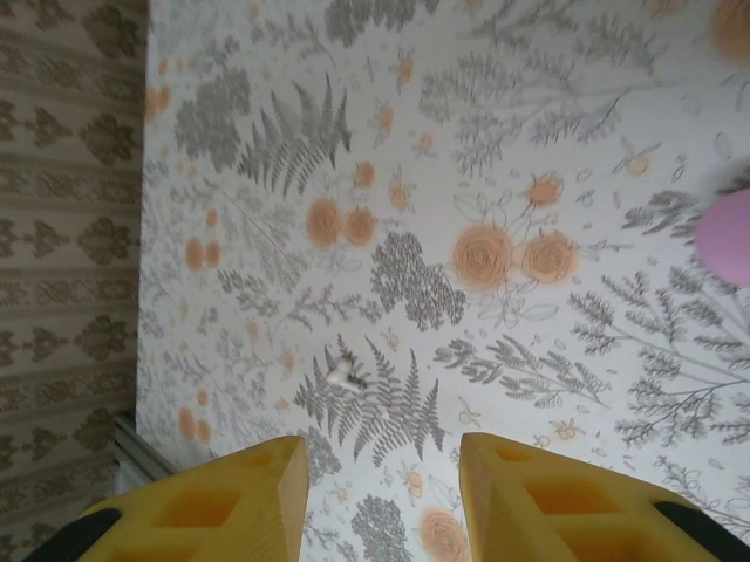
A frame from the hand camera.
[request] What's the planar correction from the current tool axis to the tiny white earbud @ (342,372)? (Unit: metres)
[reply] Left: 0.027 metres, then down: 0.142 metres
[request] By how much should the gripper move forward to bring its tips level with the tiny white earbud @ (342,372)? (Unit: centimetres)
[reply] 22.0 centimetres
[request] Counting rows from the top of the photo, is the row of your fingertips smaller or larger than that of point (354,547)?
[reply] Smaller
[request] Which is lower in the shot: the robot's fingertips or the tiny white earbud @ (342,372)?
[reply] The robot's fingertips
